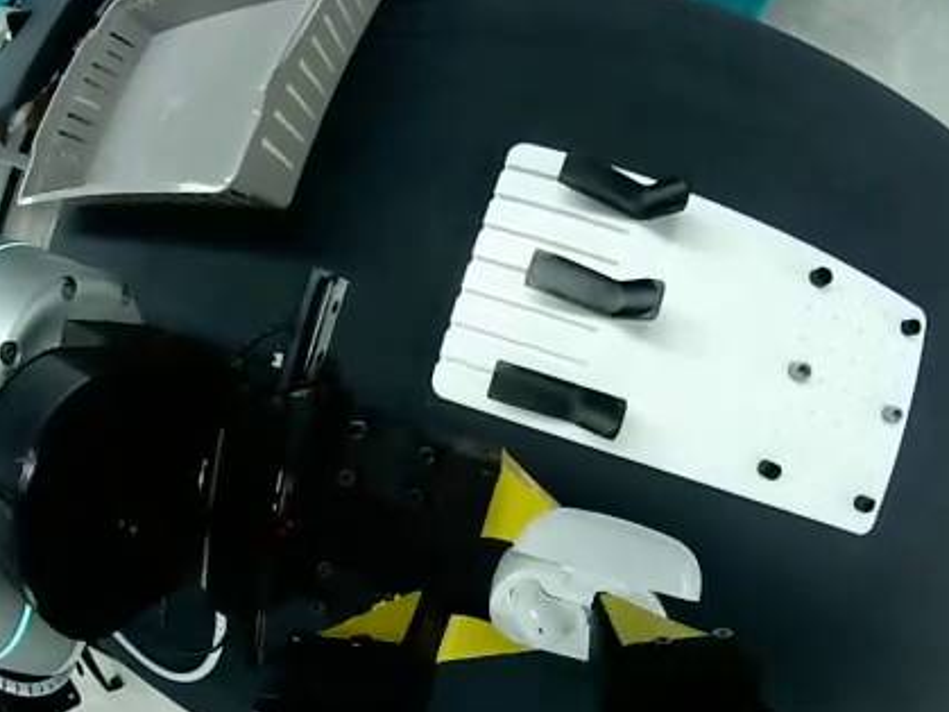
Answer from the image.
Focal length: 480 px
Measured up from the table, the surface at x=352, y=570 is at 152 mm.
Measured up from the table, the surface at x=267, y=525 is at 159 mm.
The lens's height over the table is 273 mm.
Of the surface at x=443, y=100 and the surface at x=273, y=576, the surface at x=443, y=100 is lower.
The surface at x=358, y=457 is 152 mm above the table.
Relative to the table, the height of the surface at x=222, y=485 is 162 mm.
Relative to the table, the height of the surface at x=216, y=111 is 74 mm.
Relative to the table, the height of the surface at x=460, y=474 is 152 mm.
